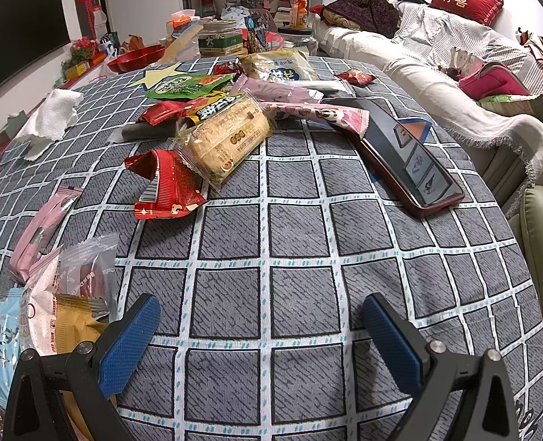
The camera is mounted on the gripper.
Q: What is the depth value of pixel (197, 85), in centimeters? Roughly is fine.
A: The camera is 26 cm from pixel (197, 85).
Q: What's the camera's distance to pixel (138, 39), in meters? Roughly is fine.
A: 2.32 m.
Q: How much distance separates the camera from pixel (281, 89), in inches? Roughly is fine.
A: I'd say 9 in.
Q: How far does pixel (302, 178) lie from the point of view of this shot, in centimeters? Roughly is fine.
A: Pixel (302, 178) sits about 17 cm away.
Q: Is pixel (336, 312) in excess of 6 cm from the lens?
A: Yes.
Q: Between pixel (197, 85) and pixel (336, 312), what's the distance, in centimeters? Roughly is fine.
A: Somewhere around 30 cm.
